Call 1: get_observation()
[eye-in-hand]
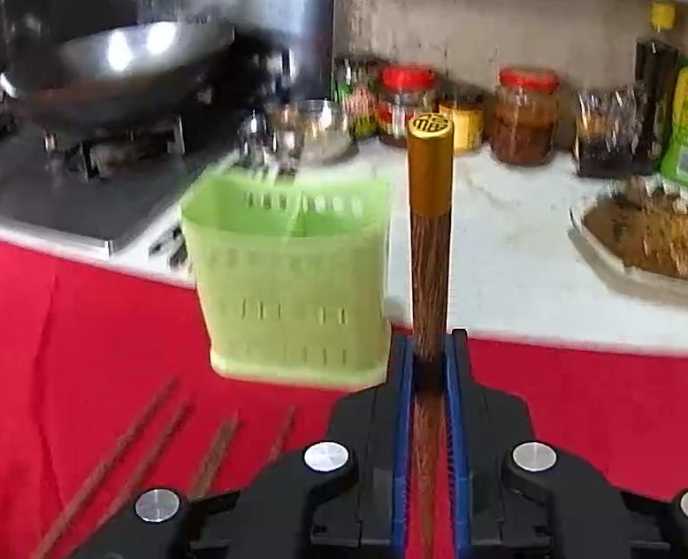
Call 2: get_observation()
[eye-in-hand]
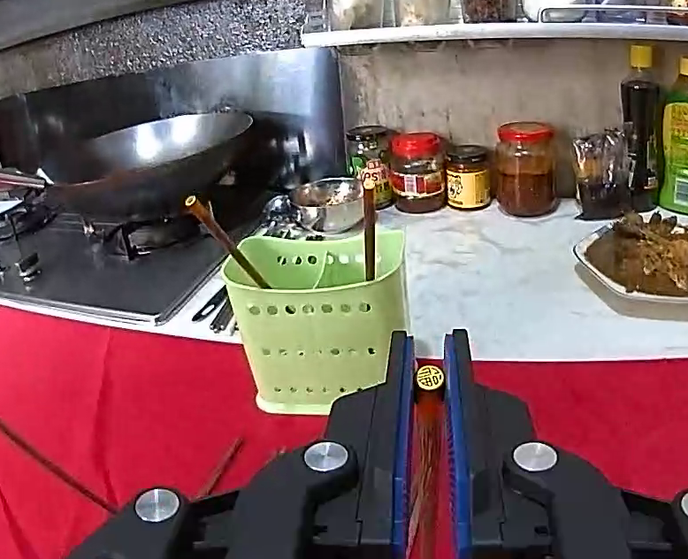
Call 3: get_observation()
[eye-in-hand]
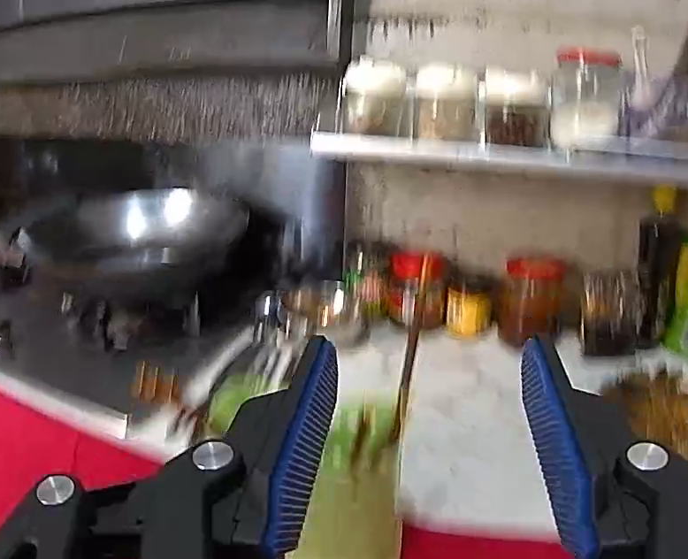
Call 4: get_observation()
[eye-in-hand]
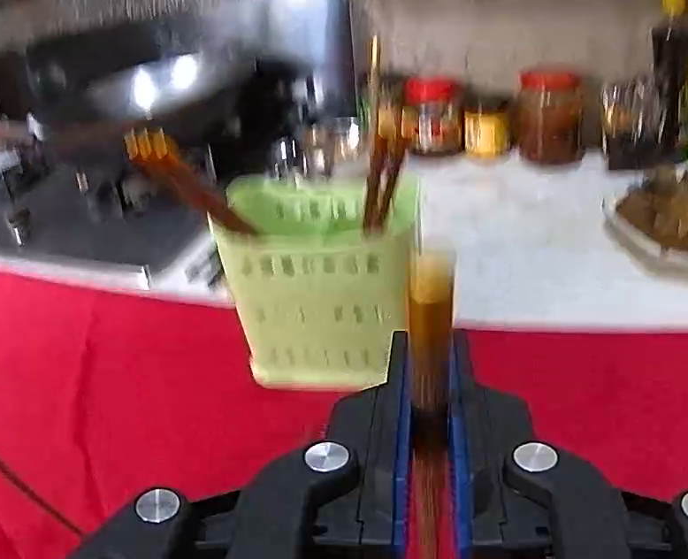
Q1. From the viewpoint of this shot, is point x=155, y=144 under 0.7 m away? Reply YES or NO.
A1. YES.

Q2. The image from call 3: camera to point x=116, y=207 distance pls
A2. 0.895 m.

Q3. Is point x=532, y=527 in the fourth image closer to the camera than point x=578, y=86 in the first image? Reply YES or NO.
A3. YES.

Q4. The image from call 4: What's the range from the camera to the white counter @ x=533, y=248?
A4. 0.548 m.

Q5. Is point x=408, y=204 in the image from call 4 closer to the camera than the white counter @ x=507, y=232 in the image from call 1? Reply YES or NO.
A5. YES.

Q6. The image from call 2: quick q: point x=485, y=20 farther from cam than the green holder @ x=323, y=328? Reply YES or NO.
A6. YES.

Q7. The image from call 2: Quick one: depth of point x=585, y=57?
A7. 0.715 m.

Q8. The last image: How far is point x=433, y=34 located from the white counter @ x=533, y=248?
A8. 0.387 m.

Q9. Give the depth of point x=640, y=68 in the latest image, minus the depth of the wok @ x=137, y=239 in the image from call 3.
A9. -0.227 m.

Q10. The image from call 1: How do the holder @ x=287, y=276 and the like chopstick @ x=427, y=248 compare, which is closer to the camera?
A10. The like chopstick.

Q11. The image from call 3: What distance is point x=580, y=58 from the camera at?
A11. 0.577 m.

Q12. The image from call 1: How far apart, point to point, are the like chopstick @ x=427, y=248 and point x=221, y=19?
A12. 0.851 m.

